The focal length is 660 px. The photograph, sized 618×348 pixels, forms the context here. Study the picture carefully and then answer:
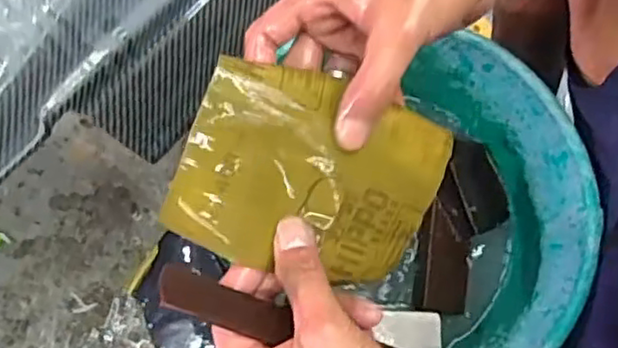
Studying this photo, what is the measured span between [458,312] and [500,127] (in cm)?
15.9

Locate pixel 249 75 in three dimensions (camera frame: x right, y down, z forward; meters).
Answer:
(-0.030, -0.049, 0.327)

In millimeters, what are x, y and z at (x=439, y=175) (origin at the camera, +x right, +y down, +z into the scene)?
(73, 1, 368)

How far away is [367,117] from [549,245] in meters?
0.241

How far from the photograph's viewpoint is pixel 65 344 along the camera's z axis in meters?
0.671

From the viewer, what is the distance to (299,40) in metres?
0.359

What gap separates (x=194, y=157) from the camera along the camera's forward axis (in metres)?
0.319

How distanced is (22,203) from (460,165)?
46.0 centimetres

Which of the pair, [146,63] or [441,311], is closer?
[146,63]

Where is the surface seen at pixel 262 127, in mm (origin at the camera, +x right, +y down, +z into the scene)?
(-23, -23, 328)

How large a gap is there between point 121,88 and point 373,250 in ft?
0.666

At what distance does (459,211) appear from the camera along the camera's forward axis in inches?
22.27

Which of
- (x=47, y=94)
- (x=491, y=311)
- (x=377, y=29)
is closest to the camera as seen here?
(x=377, y=29)

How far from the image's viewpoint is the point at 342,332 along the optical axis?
29.8 cm

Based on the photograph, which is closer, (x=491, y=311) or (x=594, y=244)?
(x=594, y=244)

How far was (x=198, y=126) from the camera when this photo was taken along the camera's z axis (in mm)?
321

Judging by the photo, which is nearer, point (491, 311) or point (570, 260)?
point (570, 260)

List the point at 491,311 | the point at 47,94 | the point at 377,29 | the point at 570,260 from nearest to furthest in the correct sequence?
the point at 377,29 → the point at 47,94 → the point at 570,260 → the point at 491,311

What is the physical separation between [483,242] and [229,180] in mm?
311

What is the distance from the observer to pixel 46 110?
1.359 ft

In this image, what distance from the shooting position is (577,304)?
437 millimetres

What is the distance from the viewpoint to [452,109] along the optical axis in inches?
22.67

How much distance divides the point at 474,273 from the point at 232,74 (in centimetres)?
32.8
